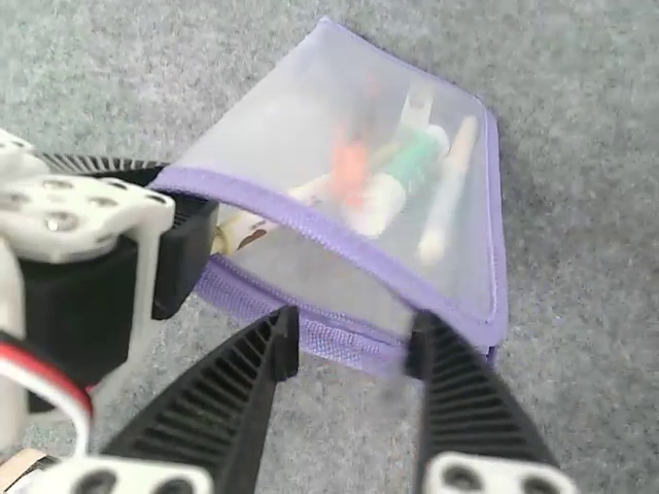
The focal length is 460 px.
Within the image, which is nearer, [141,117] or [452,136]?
[452,136]

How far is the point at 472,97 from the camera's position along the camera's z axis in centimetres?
29.1

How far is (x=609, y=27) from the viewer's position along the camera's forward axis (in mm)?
283

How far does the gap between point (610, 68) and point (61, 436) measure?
0.42 m

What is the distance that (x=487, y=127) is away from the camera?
0.28 meters

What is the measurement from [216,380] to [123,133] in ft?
0.89

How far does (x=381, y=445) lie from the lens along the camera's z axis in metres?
0.29

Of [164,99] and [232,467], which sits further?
[164,99]

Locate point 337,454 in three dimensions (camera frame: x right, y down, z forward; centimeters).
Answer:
(0.0, 12.8, 28.9)

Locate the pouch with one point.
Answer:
(381, 134)

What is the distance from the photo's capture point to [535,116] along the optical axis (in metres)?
0.29

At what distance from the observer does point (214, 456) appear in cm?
8.0

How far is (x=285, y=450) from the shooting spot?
0.29 m

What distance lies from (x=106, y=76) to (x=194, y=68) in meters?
0.06

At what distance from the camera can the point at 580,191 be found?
0.918ft

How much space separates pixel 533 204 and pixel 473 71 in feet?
0.30

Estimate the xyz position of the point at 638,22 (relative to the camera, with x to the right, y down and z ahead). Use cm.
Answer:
(18.3, -13.7, 28.1)
